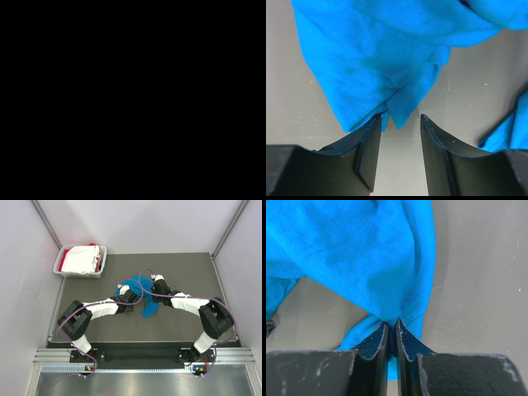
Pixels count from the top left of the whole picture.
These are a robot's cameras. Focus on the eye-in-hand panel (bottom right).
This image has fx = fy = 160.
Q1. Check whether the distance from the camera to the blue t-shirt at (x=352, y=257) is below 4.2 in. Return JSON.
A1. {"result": false}

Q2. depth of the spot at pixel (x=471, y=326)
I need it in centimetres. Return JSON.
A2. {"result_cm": 18.4}

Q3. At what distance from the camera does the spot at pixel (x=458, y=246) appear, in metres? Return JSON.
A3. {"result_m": 0.175}

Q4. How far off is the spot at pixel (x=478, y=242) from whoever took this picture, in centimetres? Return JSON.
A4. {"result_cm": 17.2}

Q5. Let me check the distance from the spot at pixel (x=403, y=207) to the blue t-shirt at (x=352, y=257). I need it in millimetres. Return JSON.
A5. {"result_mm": 75}

